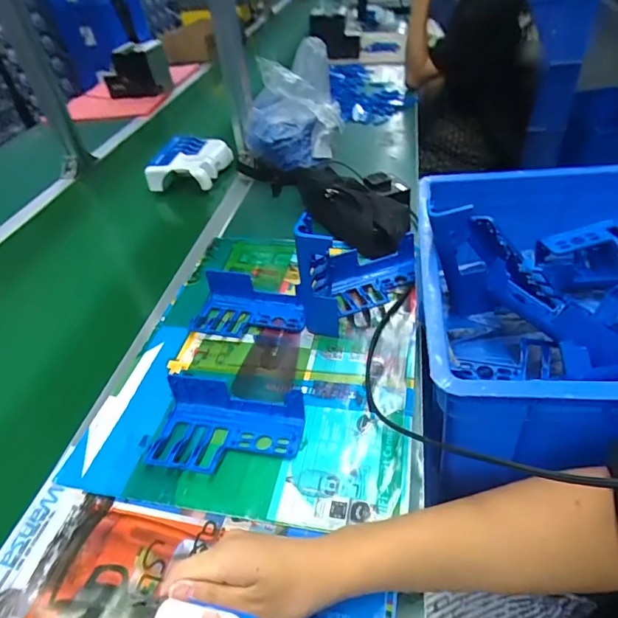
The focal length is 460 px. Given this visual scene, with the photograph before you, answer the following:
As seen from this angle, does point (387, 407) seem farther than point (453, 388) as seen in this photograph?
Yes

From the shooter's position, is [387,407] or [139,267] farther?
[139,267]

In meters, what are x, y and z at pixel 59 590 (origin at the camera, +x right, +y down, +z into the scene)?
(-0.217, 0.244, 0.398)

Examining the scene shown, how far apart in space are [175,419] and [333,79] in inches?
53.16

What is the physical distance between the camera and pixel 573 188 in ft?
2.187

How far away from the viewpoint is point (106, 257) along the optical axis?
4.223 feet

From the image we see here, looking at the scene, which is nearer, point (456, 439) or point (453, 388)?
point (453, 388)

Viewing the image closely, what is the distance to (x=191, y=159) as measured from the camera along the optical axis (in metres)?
0.953

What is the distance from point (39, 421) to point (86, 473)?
1118mm

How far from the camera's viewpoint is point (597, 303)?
58.9cm

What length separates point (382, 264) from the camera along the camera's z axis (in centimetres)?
69.1

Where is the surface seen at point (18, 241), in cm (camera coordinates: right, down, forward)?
(-75.7, -17.6, 119.3)

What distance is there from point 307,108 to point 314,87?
4.0cm

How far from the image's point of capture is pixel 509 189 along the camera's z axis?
68.5cm

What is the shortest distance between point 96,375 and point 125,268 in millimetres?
381

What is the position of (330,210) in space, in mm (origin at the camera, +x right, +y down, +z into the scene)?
(39, -174, 812)

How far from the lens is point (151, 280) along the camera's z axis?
1359 millimetres

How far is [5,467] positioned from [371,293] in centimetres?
128.8

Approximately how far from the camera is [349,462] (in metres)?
0.469

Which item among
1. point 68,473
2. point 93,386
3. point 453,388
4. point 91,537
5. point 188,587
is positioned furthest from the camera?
point 93,386

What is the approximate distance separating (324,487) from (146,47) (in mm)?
1571

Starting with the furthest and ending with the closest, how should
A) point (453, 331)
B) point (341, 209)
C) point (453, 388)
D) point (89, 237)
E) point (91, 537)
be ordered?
point (89, 237) → point (341, 209) → point (453, 331) → point (91, 537) → point (453, 388)

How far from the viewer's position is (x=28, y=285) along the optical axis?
1268 millimetres
